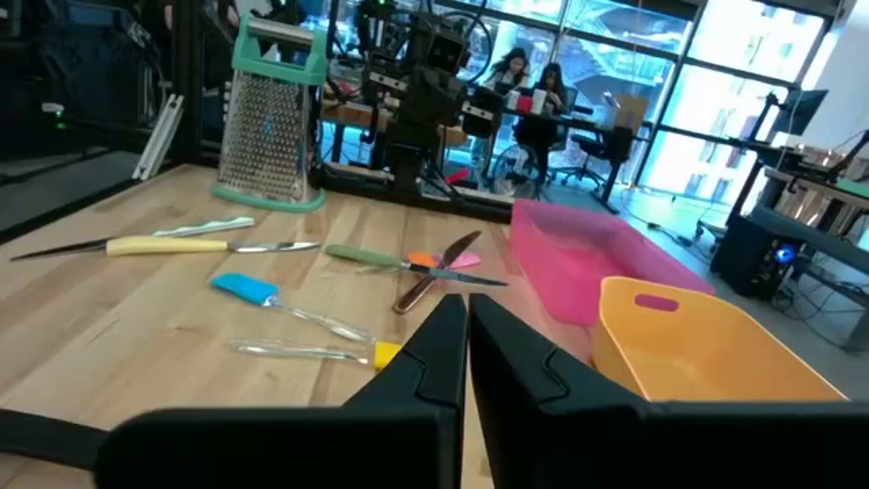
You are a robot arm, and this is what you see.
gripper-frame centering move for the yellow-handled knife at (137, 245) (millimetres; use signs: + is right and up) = -304, -101
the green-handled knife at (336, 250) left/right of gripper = left
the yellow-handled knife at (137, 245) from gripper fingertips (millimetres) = 447
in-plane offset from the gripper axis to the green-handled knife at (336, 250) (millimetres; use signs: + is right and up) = -126, -141
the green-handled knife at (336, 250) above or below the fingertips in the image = above
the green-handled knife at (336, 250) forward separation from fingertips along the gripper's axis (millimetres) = 399
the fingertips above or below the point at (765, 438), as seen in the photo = above
